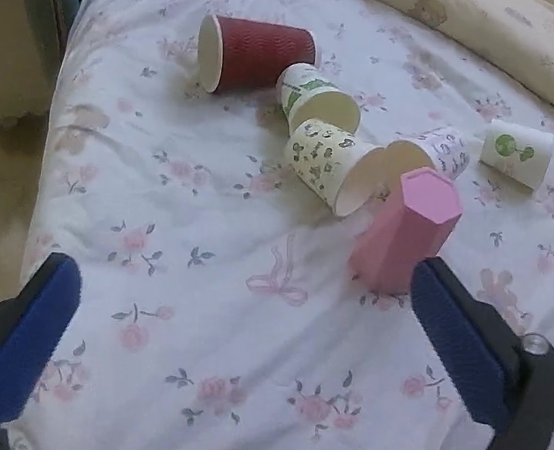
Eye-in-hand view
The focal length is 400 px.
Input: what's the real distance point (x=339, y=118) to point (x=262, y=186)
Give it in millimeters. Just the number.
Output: 98
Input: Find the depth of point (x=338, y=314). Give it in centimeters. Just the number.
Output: 30.7
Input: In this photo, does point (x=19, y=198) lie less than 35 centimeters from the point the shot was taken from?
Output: No.
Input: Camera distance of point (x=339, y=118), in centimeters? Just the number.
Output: 36.9
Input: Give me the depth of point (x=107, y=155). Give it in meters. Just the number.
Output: 0.339
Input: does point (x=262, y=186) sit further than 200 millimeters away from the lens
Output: Yes.
